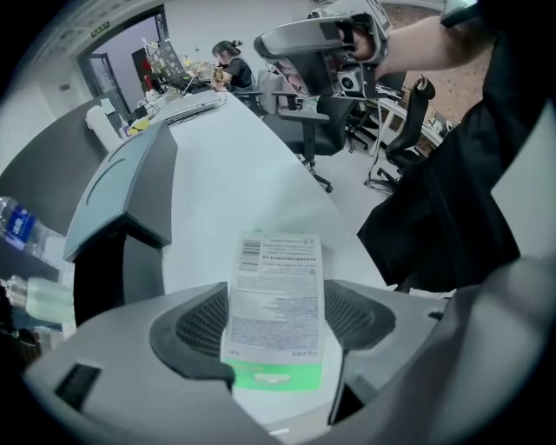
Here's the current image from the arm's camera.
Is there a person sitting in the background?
Yes, at the far end.
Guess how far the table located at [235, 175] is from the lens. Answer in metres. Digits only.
0.177
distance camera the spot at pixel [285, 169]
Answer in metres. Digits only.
0.184
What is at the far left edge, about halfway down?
It is a clear bottle with a blue label.
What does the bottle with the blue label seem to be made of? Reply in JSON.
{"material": "plastic"}
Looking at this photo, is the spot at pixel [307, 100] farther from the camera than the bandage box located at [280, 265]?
yes
